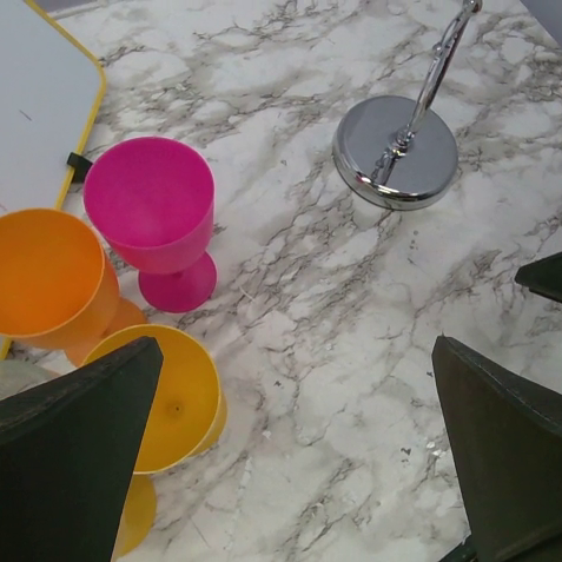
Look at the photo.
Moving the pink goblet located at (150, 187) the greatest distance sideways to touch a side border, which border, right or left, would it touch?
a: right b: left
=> a
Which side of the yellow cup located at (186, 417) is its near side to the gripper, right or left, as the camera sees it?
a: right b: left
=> a
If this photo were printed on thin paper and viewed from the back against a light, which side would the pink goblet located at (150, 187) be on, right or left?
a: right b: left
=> a
